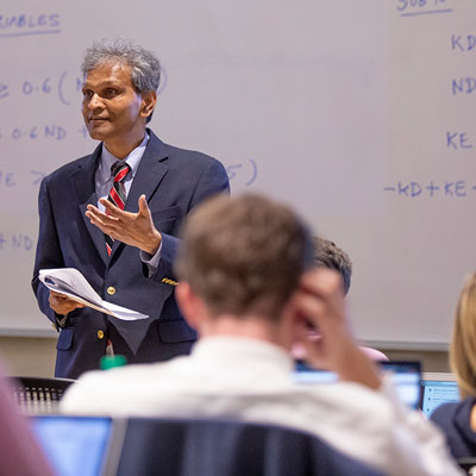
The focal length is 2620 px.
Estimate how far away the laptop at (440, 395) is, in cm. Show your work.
Endpoints: (430, 372), (430, 416)
Physical size ≈ 9.1 cm
Apparent size = 416 - 372 = 44 px
Depth = focal length · physical size / apparent size = 2620 · 9.1 / 44 = 541.9 cm
